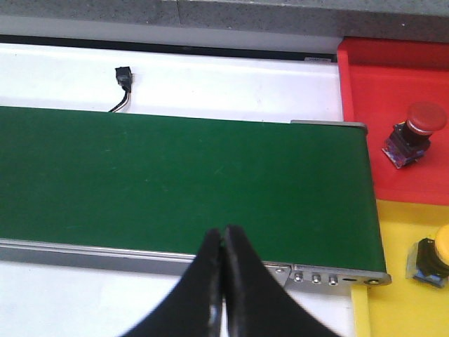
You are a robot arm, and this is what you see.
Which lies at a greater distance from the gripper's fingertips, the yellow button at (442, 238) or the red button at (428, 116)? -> red button
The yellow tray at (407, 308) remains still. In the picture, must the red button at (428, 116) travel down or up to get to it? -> down
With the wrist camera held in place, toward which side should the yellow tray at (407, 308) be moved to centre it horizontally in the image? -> left
